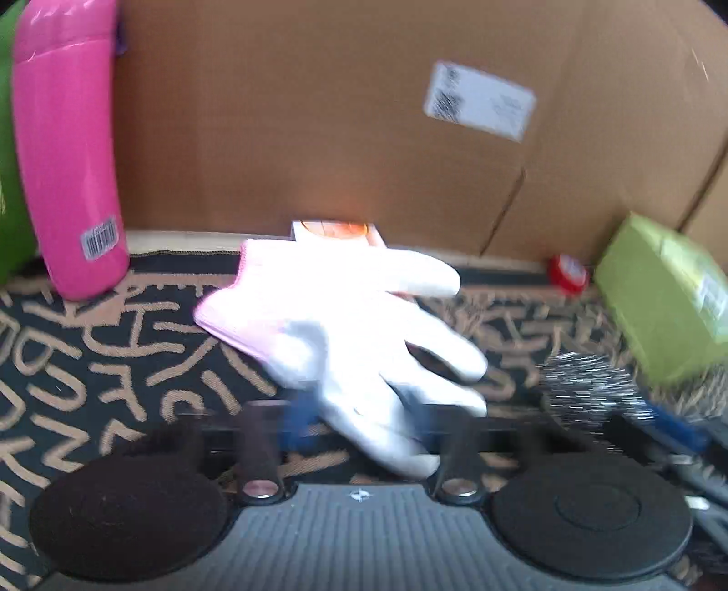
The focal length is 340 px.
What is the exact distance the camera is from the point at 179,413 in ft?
0.459

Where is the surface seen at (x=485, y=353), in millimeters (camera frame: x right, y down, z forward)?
(83, 29, 211)

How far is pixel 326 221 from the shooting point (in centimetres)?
24.9

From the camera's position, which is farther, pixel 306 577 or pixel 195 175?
pixel 195 175

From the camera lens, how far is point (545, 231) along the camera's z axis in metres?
0.284

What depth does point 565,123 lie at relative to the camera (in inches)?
7.87

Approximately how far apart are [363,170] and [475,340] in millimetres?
139

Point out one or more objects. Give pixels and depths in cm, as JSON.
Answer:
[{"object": "white glove", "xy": [364, 328], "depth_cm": 17.1}]

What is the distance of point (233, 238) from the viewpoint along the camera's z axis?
0.239 m

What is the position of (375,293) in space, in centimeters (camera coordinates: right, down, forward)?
(0.9, -0.8, 18.6)

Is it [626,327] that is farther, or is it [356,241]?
[626,327]

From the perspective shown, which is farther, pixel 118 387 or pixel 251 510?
pixel 118 387

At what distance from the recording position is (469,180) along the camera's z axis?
0.777 ft

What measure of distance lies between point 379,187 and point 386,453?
180 mm

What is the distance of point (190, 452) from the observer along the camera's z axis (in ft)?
0.230

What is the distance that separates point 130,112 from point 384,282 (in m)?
0.201

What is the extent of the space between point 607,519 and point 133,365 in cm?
19.6

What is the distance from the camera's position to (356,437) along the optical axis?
13.9 centimetres
